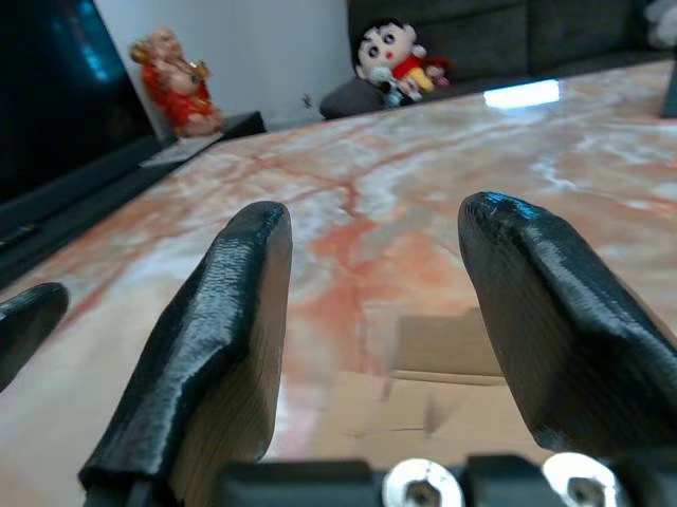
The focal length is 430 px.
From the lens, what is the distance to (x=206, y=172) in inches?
27.22

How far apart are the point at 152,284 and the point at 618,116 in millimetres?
514

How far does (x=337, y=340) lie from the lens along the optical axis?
26.4 cm

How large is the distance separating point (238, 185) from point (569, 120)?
41.8 centimetres

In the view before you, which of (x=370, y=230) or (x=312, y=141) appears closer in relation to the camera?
(x=370, y=230)

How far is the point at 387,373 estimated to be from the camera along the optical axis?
226 millimetres

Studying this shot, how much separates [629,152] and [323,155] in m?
0.362

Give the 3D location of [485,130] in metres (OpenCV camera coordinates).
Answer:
(0.186, -0.144, 0.532)

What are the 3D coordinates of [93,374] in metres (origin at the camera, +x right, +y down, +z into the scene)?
(-0.167, 0.089, 0.298)

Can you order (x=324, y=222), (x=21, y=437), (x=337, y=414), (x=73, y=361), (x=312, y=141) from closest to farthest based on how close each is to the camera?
(x=337, y=414) < (x=21, y=437) < (x=73, y=361) < (x=324, y=222) < (x=312, y=141)

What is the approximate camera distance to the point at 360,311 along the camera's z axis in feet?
0.931

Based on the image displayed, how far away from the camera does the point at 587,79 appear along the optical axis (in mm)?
613

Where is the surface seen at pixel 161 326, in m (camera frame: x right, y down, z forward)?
(-0.024, 0.011, 0.060)

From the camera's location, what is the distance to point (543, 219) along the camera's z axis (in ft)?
0.240

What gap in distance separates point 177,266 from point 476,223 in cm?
37.4

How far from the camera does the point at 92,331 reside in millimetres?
351

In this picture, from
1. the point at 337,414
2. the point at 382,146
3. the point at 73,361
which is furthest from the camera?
the point at 382,146

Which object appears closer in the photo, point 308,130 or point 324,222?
point 324,222

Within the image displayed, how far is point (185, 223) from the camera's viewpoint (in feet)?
1.675

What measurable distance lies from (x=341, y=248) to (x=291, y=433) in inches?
7.00

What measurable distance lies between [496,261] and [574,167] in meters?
0.370

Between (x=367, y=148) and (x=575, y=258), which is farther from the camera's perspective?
(x=367, y=148)

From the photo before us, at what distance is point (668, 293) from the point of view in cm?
23.3
